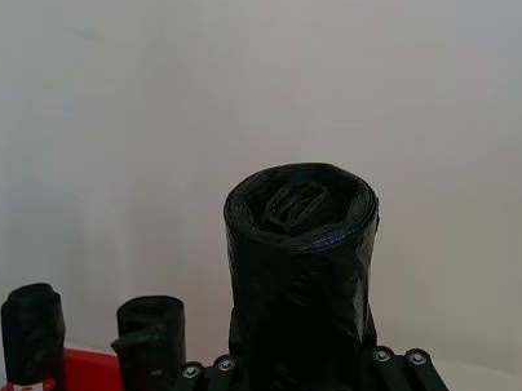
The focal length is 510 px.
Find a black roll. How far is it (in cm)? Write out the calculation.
Position in the image: (300, 220)
Edges: (234, 297), (367, 290)
Size in pixels = √((367 - 234)² + (297 - 290)²) = 133 px
True size ≈ 3.3 cm
Depth = focal length · true size / size in pixels = 510 · 3.3 / 133 = 12.7 cm
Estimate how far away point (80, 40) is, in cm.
49.4
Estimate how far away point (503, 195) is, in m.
0.420
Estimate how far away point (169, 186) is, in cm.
50.4
